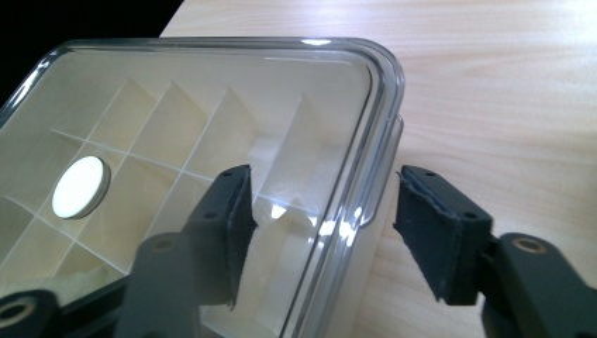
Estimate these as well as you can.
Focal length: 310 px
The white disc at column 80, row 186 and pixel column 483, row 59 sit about 9.9 inches from each other.
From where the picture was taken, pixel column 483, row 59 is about 7.8 inches away.
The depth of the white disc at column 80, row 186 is 6.3 inches.
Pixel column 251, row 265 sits 6.4 inches from the camera.
